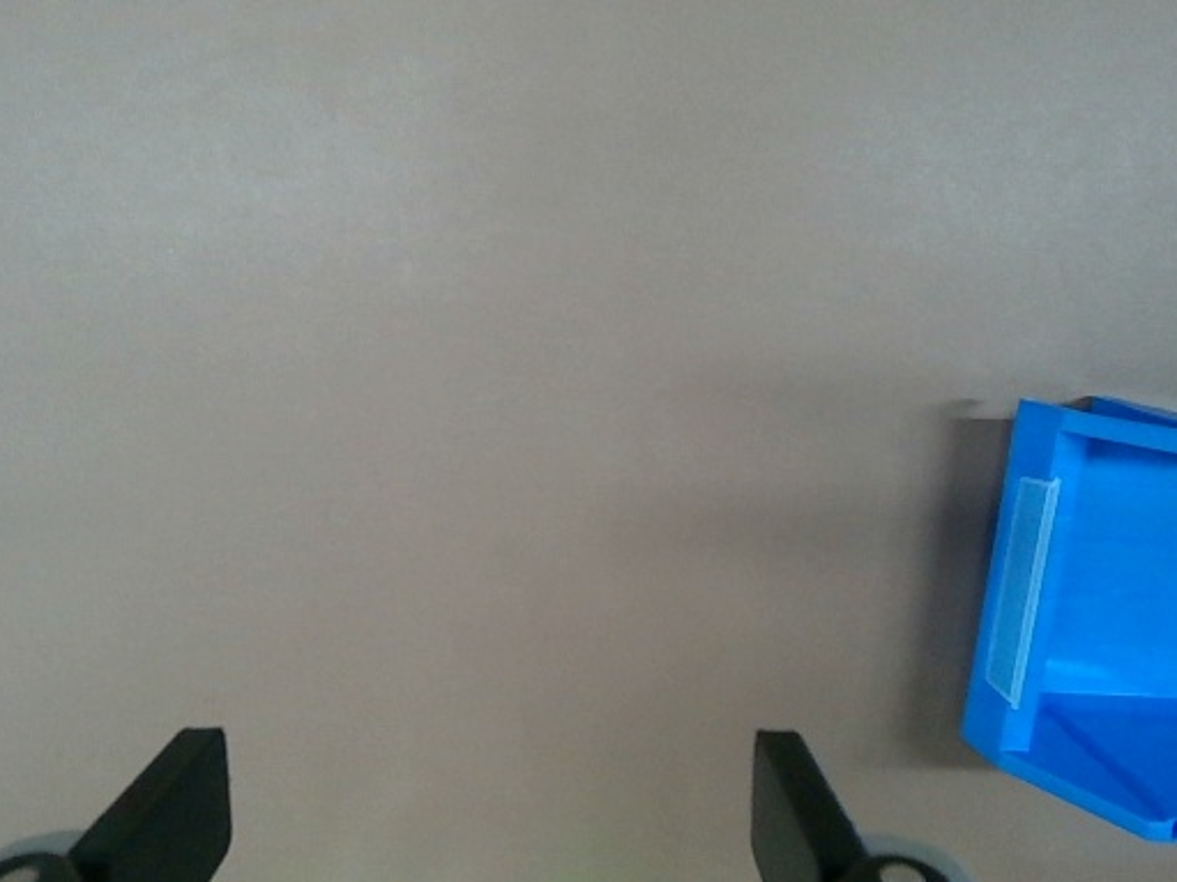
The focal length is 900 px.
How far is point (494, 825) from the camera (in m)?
0.69
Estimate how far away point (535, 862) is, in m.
0.69
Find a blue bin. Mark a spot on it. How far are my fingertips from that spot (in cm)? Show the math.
Where the fingertips would meet: pixel (492, 789), depth ≈ 16.4 cm
Blue bin: pixel (1122, 694), depth ≈ 65.0 cm
Ahead = object depth - fingertip depth = 65.0 - 16.4 = 48.6 cm
Right of the fingertips ≈ 43.3 cm
Down from the fingertips ≈ 11.6 cm
Distance = √(ahead² + right² + down²) = √(48.6² + 43.3² + 11.6²) = 66.1 cm
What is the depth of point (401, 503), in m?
0.64
